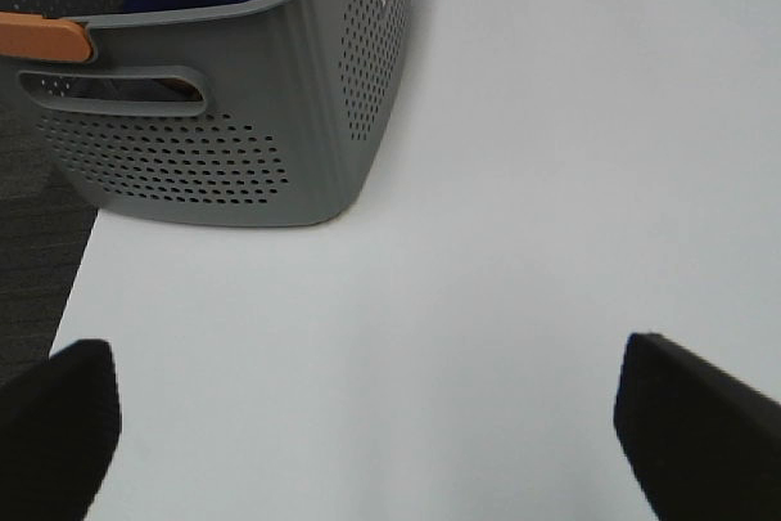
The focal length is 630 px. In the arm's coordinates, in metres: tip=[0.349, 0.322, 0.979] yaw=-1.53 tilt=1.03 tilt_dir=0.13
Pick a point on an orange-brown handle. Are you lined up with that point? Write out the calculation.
Orange-brown handle: at (23, 36)
Where the gripper would land if lowered straight down: below the image
Offset right in the image ≈ -0.194 m
Offset up in the image ≈ 0.237 m
Image right, in the arm's axes = (cos(yaw), sin(yaw)) = (cos(-1.53), sin(-1.53)) = (0.041, -0.999)
Image up, in the arm's axes = (-sin(yaw), cos(yaw)) = (0.999, 0.041)
Move = offset right × image right + offset up × image up = -0.194 × (0.041, -0.999) + 0.237 × (0.999, 0.041) = (0.229, 0.204) m
New position = tip + move = (0.349, 0.322) + (0.229, 0.204) = (0.578, 0.526) m
Length of the move = √(0.229² + 0.204²) = 0.307 m
Lined up (within 0.02 m)? 0.307 ≥ 0.02, so no
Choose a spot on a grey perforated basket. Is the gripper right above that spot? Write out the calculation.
Grey perforated basket: at (256, 127)
Where the gripper would land if lowered straight down: below the image
Offset right in the image ≈ -0.086 m
Offset up in the image ≈ 0.231 m
Image right, in the arm's axes = (cos(yaw), sin(yaw)) = (cos(-1.53), sin(-1.53)) = (0.041, -0.999)
Image up, in the arm's axes = (-sin(yaw), cos(yaw)) = (0.999, 0.041)
Move = offset right × image right + offset up × image up = -0.086 × (0.041, -0.999) + 0.231 × (0.999, 0.041) = (0.227, 0.095) m
New position = tip + move = (0.349, 0.322) + (0.227, 0.095) = (0.576, 0.417) m
Length of the move = √(0.227² + 0.095²) = 0.246 m
Lined up (within 0.02 m)? 0.246 ≥ 0.02, so no
